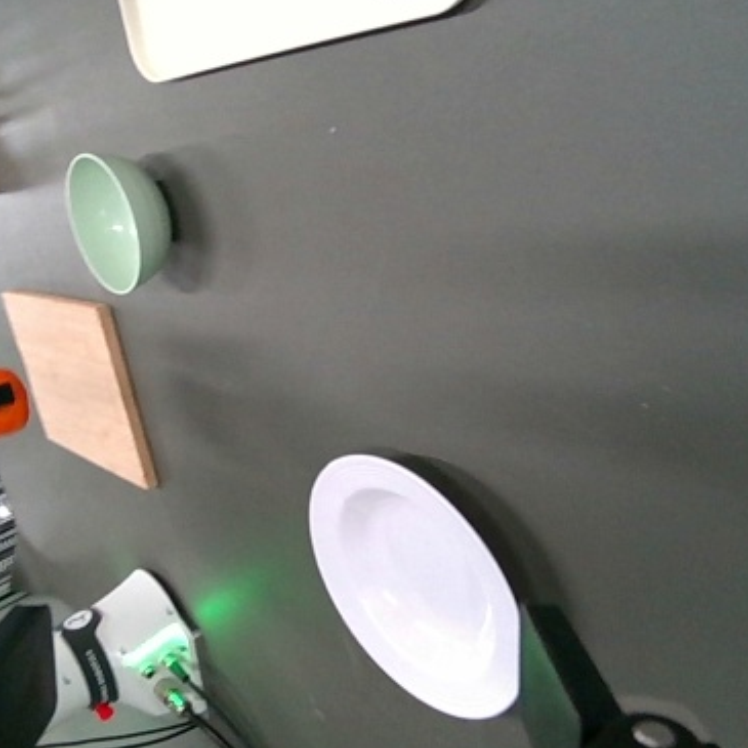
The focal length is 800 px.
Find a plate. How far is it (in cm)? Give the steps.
Pixel: (414, 583)
Edge pixels: (328, 468), (507, 707)
Apparent span = sqrt((507 - 328)**2 + (707 - 468)**2) = 299 px
Real span ~ 21.7 cm
Depth = focal length * real span / apparent span = 800 * 21.7 / 299 = 58.1 cm
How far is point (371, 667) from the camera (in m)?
0.749
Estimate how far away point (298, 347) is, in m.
0.661
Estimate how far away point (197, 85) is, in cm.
64.4
